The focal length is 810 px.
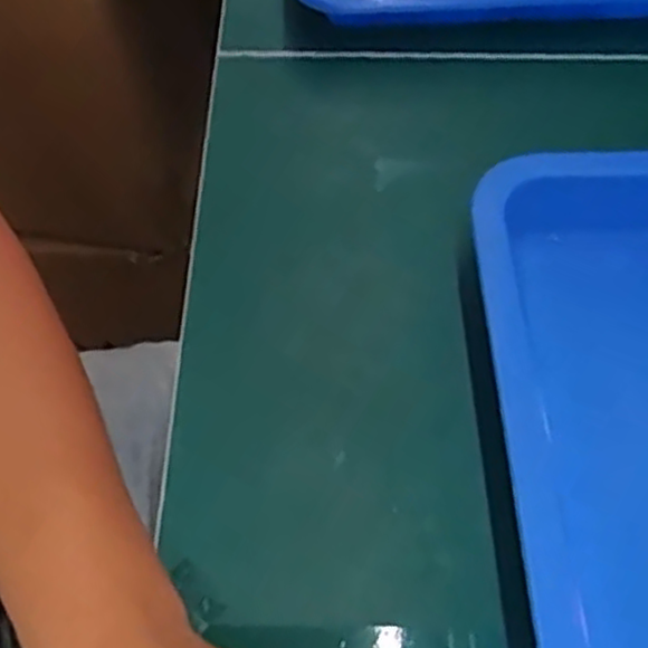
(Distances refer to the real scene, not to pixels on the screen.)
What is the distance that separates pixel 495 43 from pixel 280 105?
0.125 metres

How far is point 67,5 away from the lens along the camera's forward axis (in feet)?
1.627

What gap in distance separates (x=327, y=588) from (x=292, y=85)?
27.3 cm

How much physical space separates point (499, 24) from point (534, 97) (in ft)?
0.148

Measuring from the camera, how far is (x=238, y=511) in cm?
30.9

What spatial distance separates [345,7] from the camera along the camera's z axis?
1.435 ft

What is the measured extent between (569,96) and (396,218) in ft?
0.483

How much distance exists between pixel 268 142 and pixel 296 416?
15.7 cm

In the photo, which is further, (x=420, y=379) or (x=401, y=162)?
(x=401, y=162)

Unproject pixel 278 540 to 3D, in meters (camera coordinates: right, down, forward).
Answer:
(-0.017, 0.080, 0.305)

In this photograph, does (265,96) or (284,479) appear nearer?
(284,479)

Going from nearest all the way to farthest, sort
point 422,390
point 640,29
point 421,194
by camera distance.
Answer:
point 422,390 → point 421,194 → point 640,29

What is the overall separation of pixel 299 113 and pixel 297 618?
258 millimetres

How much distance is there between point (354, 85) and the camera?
0.449 meters

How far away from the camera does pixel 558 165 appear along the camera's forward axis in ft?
1.204

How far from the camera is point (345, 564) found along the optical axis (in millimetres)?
302

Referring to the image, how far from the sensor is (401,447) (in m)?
0.327

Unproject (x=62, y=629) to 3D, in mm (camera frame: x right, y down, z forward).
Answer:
(-79, 92, 245)

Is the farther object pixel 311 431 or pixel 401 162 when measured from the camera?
pixel 401 162

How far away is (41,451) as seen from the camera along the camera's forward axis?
28.8 centimetres

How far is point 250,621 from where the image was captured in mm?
290

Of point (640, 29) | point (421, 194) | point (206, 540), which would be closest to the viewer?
point (206, 540)

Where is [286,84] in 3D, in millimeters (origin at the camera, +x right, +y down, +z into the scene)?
(-21, -133, 447)
